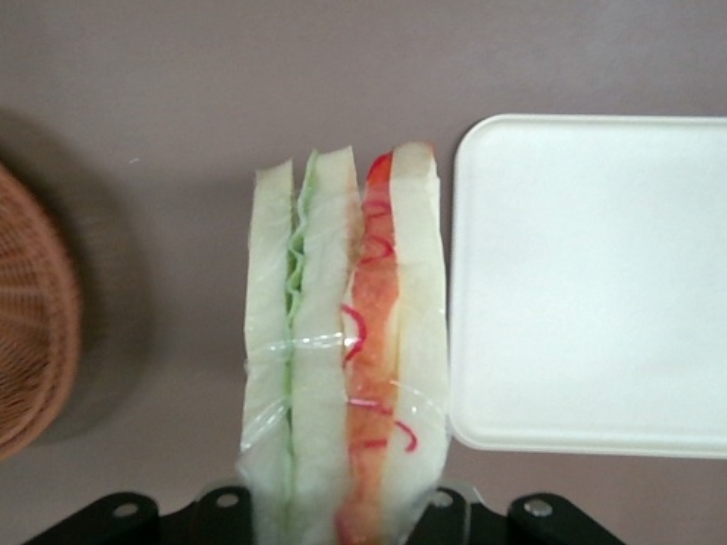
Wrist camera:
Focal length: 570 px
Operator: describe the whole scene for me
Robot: A wrapped sandwich model with white bread, a green leafy layer and a red-orange filling sits at the black gripper in the lower middle of the view. To its right is an empty white tray with rounded corners, and a reddish-brown woven basket is partly visible at the left edge. Everything is over a plain greyish-brown surface.
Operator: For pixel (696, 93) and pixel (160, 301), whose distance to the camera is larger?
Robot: Pixel (160, 301).
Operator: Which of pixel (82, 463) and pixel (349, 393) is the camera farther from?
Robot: Pixel (82, 463).
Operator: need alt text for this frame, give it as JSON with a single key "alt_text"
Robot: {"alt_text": "Wrapped sandwich at a black robot gripper, between a woven basket and an empty white tray on a greyish-brown surface"}
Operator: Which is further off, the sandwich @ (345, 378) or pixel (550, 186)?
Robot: Pixel (550, 186).
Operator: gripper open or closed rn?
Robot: Open, with the jaws apart
